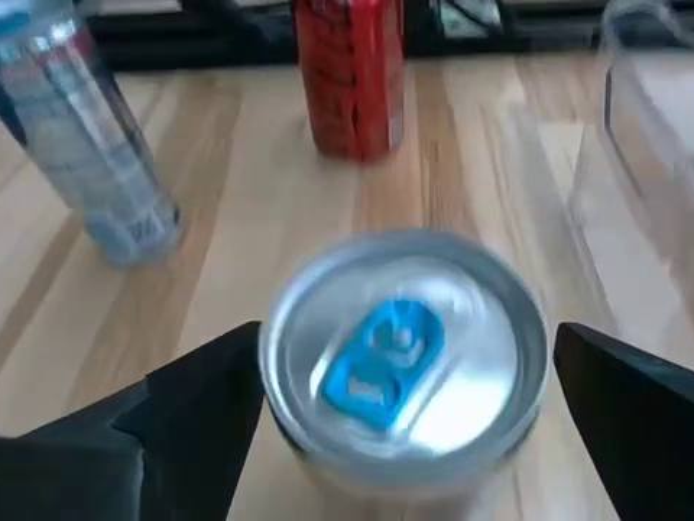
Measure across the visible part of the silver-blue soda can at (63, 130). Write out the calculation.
Actual size: about 5.2 cm
Opposite edges: (30, 155), (119, 90)
Apparent size = sqrt((119 - 30)^2 + (155 - 90)^2) = 110 px
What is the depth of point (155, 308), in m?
0.262
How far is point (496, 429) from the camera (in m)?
0.076
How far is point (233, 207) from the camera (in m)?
0.314
